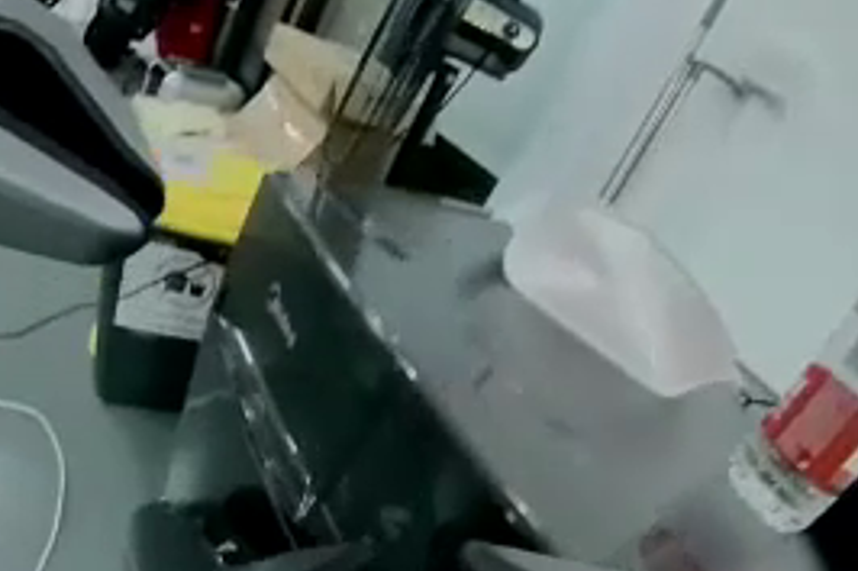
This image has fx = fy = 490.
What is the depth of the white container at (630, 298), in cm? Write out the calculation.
Real span ~ 18.9 cm
Edges: (520, 220), (740, 380)
Apparent span = sqrt((740 - 520)**2 + (380 - 220)**2) = 272 px
Depth = focal length * real span / apparent span = 490 * 18.9 / 272 = 34.0 cm
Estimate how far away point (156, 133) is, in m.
1.041
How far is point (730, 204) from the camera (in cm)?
75.8
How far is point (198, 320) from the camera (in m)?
0.989
